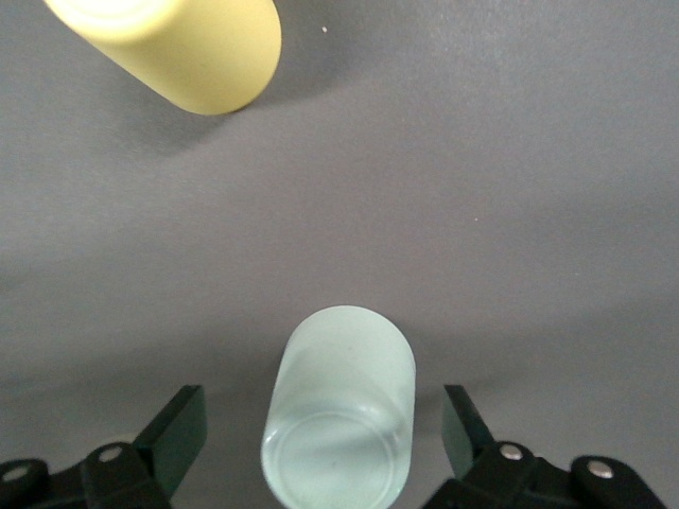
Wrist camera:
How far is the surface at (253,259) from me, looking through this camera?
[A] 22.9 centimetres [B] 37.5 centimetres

[A] 22.9 centimetres

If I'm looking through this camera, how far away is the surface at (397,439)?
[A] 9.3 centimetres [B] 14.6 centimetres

[B] 14.6 centimetres

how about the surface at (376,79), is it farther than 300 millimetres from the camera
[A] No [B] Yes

[A] No

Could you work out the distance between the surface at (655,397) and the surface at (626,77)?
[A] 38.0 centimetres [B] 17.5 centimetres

[B] 17.5 centimetres

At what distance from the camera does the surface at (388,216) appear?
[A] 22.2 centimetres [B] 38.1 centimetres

[A] 22.2 centimetres

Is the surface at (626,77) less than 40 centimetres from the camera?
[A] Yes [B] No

[A] Yes

